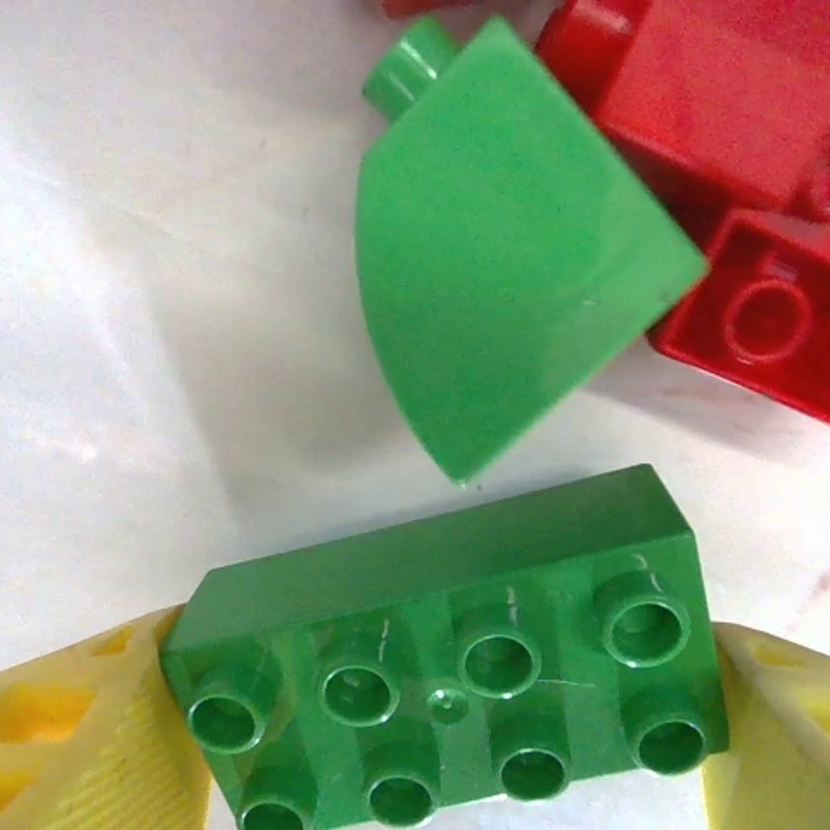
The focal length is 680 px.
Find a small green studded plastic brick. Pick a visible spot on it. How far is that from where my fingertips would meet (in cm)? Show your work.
Where the fingertips would meet: pixel (457, 658), depth ≈ 9.4 cm
Small green studded plastic brick: pixel (514, 647), depth ≈ 7.8 cm
Ahead = object depth - fingertip depth = 7.8 - 9.4 = -1.6 cm
Right of the fingertips ≈ 0.6 cm
Down from the fingertips ≈ -0.7 cm
Straight-line distance = √(ahead² + right² + down²) = √((-1.6)² + 0.6² + (-0.7)²) = 1.8 cm
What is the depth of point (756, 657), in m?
0.080
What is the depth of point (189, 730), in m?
0.079
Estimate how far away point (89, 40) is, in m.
0.081
